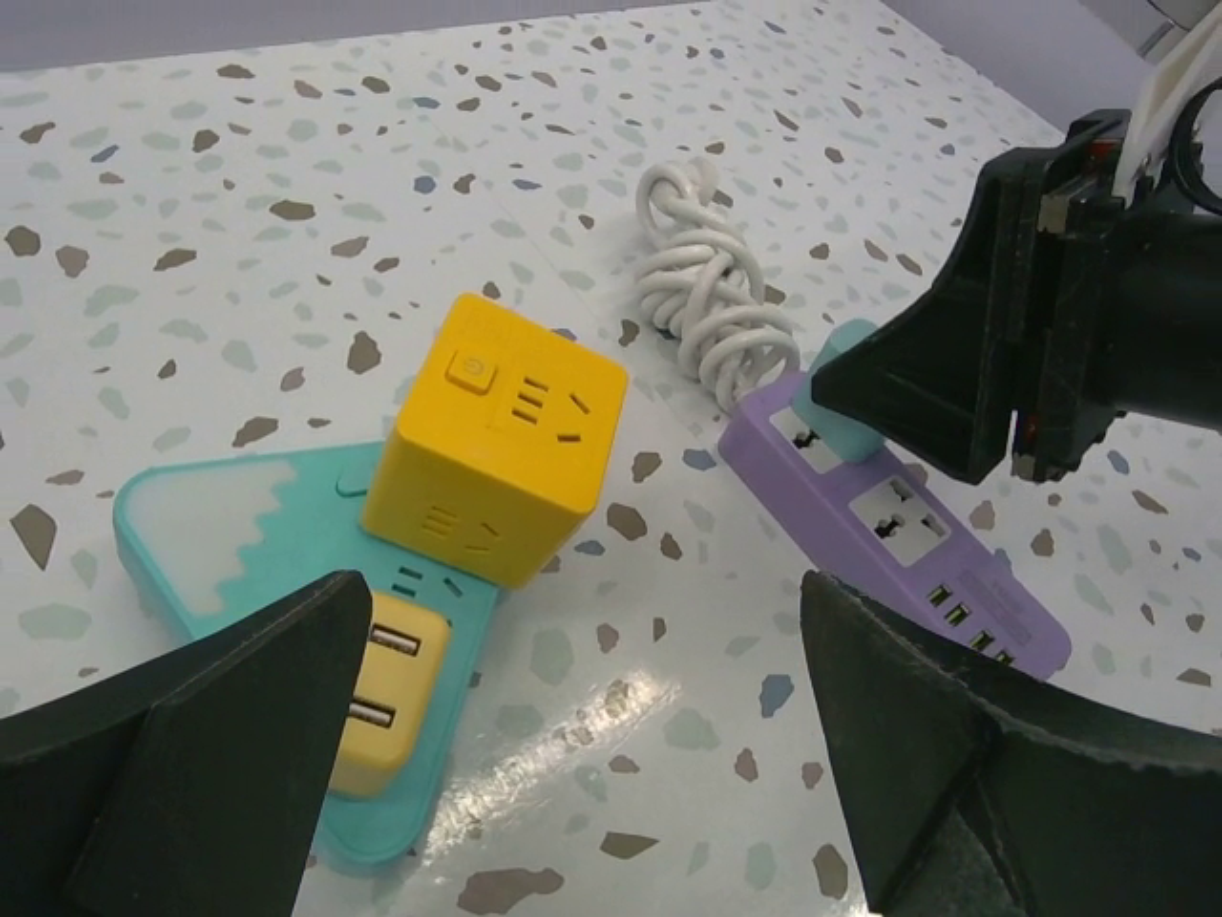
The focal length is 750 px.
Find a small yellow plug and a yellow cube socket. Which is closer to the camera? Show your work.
Small yellow plug: pixel (409, 635), depth ≈ 18.2 cm
Yellow cube socket: pixel (499, 447), depth ≈ 20.2 cm
Comparison: 18.2 < 20.2
Answer: small yellow plug
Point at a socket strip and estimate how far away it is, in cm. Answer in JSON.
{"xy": [867, 524], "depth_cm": 29.0}
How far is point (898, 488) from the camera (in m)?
0.303
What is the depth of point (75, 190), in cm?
34.6
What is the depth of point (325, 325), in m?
0.332
